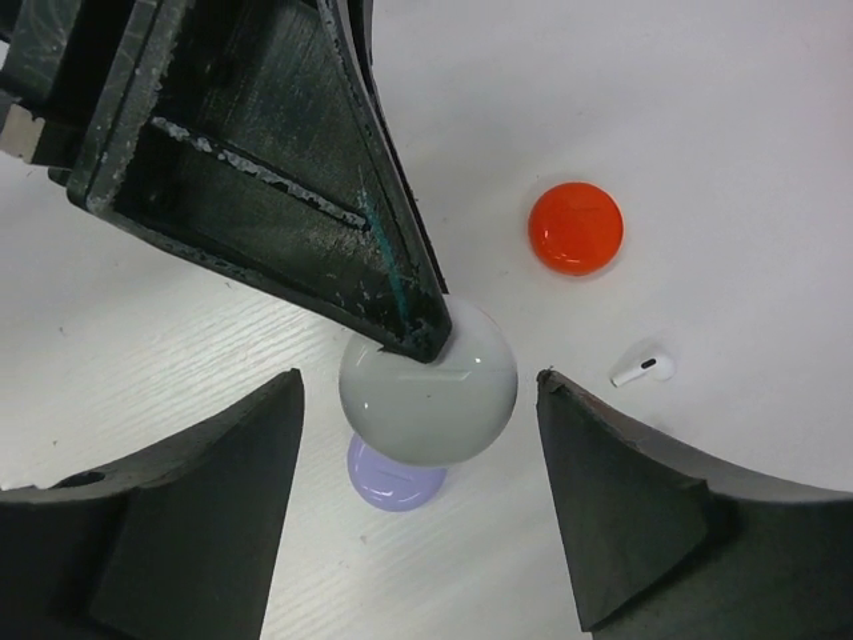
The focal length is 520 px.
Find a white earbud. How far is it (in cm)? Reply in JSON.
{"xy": [656, 366], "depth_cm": 26.0}
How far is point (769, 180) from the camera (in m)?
0.288
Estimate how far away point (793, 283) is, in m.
0.279
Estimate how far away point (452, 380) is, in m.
0.131
